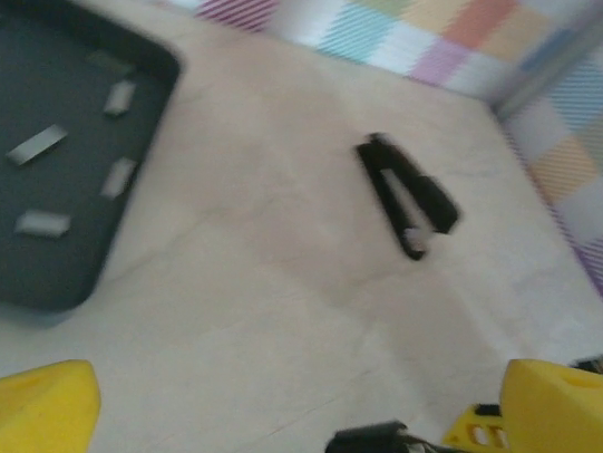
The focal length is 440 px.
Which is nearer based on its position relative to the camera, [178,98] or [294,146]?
[178,98]

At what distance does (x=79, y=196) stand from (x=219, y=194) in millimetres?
113

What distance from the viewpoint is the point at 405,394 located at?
375 millimetres

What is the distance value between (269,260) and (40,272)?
171mm

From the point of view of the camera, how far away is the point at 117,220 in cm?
30.0

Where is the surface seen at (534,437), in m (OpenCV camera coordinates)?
(0.044, 0.040, 0.083)

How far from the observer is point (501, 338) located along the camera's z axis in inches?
18.91

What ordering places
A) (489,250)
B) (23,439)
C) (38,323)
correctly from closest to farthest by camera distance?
(23,439) < (38,323) < (489,250)

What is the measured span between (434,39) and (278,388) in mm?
565

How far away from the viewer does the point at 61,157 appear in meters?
0.322

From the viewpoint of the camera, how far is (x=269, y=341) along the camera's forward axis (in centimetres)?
33.6

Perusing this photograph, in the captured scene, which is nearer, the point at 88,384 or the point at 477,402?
the point at 88,384

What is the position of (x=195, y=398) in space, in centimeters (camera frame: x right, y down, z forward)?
(-6.9, 11.3, 28.7)

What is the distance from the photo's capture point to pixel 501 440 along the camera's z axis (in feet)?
0.758

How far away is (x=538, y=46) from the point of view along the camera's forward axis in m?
0.733

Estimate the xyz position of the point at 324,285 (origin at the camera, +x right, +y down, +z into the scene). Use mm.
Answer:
(21, 52, 393)

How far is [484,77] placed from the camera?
2.511 ft

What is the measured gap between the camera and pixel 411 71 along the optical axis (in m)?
0.701

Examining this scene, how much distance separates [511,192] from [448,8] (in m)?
0.289

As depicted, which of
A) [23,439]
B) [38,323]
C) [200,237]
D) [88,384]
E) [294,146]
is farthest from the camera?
[294,146]

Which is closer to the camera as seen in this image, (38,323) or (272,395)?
(38,323)

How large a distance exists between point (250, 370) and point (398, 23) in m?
0.517

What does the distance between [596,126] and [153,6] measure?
0.702 meters
